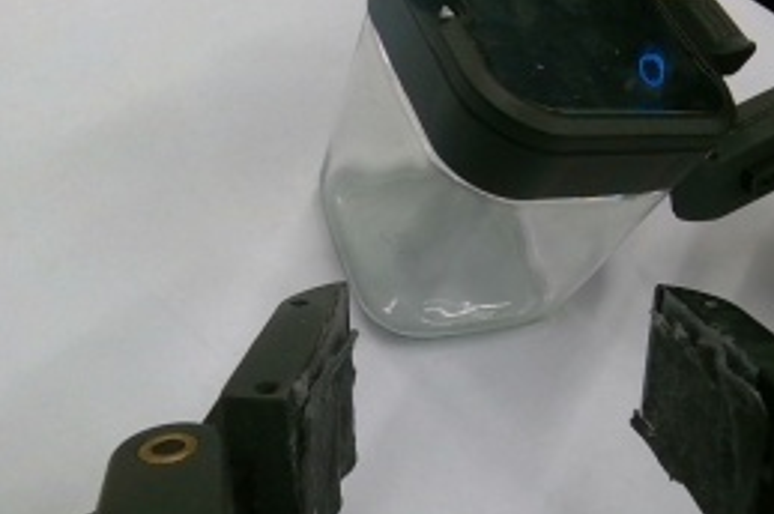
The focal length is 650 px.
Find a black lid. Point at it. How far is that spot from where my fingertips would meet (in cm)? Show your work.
Where the fingertips would meet: at (491, 368), depth ≈ 11.4 cm
Black lid: at (566, 91), depth ≈ 12.9 cm
Forward = object depth − fingertip depth = 12.9 − 11.4 = 1.5 cm
Right of the fingertips ≈ 1.6 cm
Down from the fingertips ≈ -5.4 cm
Distance = √(forward² + right² + down²) = √(1.5² + 1.6² + (-5.4)²) = 5.8 cm
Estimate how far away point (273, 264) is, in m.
0.188
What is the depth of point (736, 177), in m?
0.185
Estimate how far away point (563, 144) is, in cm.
12.4
